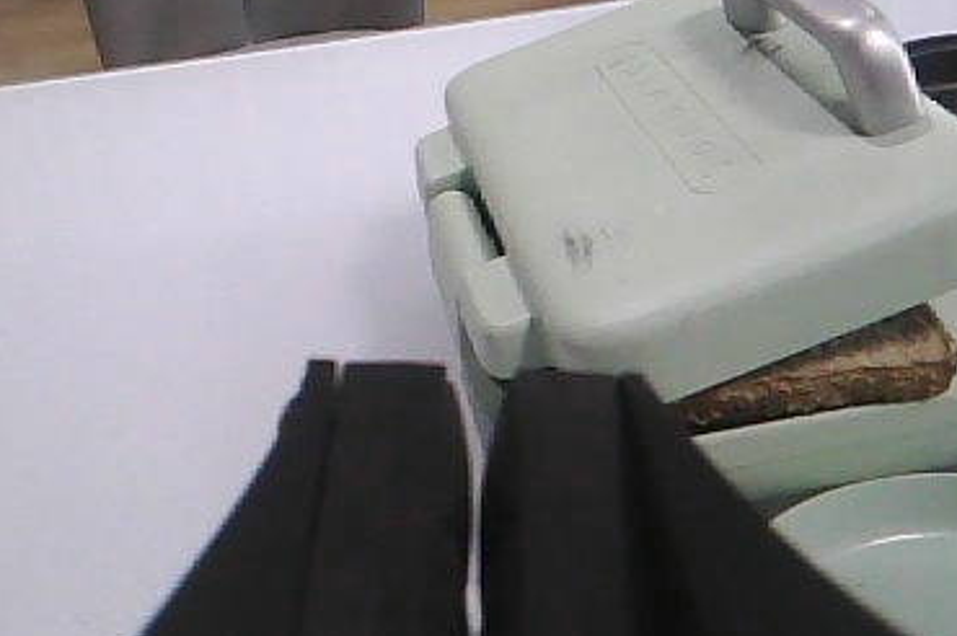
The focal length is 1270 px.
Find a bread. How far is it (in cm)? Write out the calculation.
Pixel: (898, 358)
Edges: (724, 428), (953, 340)
Size in pixels = sqrt((953 - 724)^2 + (428 - 340)^2) = 245 px
Physical size ≈ 8.2 cm
Depth = focal length * physical size / size in pixels = 1270 * 8.2 / 245 = 42.5 cm
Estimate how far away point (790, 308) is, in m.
0.41
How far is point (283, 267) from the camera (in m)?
0.66
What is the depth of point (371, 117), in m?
0.81
